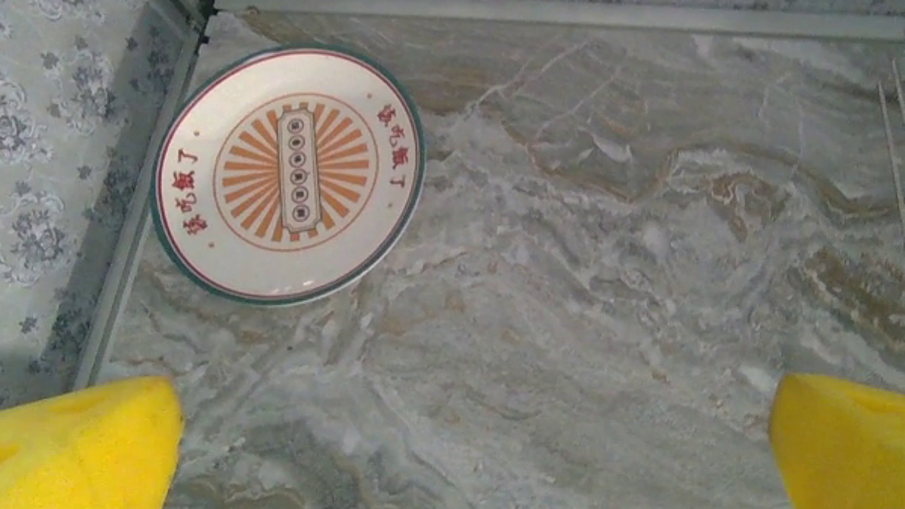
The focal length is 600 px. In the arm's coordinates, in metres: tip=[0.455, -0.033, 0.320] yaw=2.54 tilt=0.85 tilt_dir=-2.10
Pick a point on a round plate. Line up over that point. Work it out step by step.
Round plate: pixel (287, 178)
Spot straight below the gripper: (512, 433)
Error right in the picture ≈ -0.159 m
Error up in the picture ≈ 0.171 m
Picture right, in the arm's axes = (cos(yaw), sin(yaw)) = (cos(2.54), sin(2.54)) = (-0.824, 0.566)
Picture up, in the arm's axes = (-sin(yaw), cos(yaw)) = (-0.566, -0.824)
Move = error right × picture right + error up × picture up = -0.159 × (-0.824, 0.566) + 0.171 × (-0.566, -0.824) = (0.034, -0.231) m
Target = tip + move = (0.455, -0.033) + (0.034, -0.231) = (0.489, -0.264) m
Length of the move = √(0.034² + (-0.231)²) = 0.233 m
Lined up already (within 0.02 m)? 0.233 ≥ 0.02, so no
